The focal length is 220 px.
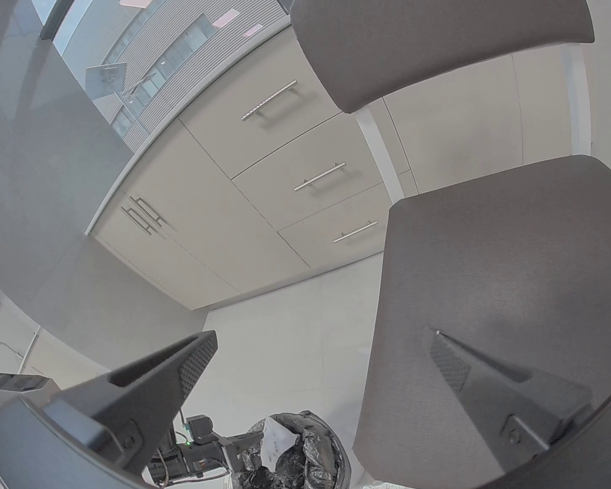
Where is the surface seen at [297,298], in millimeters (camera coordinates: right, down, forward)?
(-34, 233, 942)

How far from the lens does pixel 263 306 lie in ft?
3.365

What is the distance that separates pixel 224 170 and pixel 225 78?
0.784 ft

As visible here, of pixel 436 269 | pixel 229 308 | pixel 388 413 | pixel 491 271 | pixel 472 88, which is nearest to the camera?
pixel 388 413

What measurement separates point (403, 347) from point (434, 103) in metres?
0.523

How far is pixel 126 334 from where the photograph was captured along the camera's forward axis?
0.787 meters

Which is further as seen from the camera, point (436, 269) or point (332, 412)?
point (332, 412)

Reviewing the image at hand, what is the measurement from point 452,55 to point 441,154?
0.377m

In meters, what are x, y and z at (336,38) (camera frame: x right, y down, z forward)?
(0.035, -0.246, 0.194)

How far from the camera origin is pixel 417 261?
24.4cm

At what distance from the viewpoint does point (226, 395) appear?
0.787 m

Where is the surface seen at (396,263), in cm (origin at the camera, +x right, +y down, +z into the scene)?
(11.5, 2.5, 26.4)

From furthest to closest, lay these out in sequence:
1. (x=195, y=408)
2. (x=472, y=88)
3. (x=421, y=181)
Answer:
(x=195, y=408) → (x=421, y=181) → (x=472, y=88)

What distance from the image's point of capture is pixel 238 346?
941 mm

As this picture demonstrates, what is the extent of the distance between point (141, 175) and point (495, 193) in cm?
86.3

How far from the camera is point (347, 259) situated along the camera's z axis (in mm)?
864

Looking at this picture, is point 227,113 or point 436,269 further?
point 227,113

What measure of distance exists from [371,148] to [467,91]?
0.359 metres

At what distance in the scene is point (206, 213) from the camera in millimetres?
669

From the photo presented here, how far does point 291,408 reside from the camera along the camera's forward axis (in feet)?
2.065

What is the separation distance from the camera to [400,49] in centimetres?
18.2

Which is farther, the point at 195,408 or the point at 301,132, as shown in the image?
the point at 195,408

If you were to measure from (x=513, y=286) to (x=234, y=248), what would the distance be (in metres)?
0.768
